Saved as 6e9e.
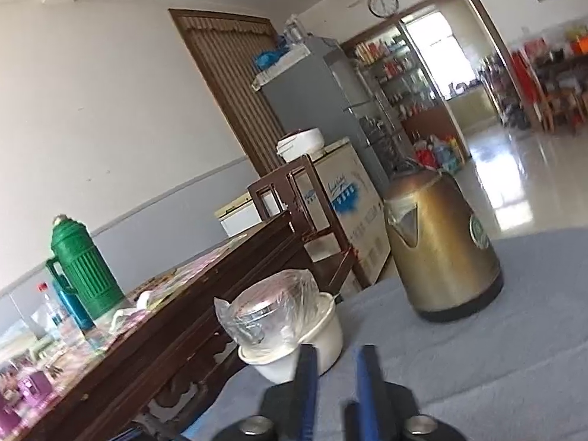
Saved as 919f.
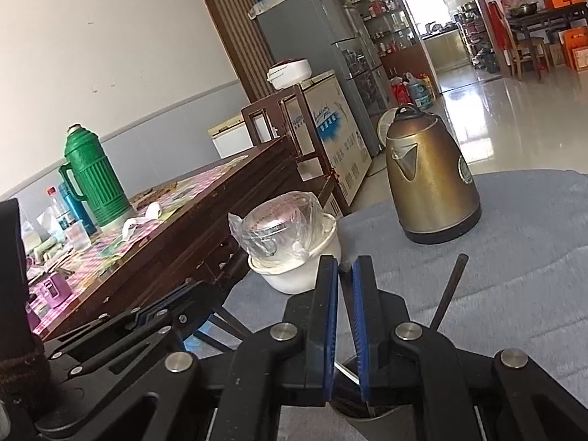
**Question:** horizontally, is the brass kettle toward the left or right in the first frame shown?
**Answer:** right

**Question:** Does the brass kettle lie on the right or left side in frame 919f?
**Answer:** right

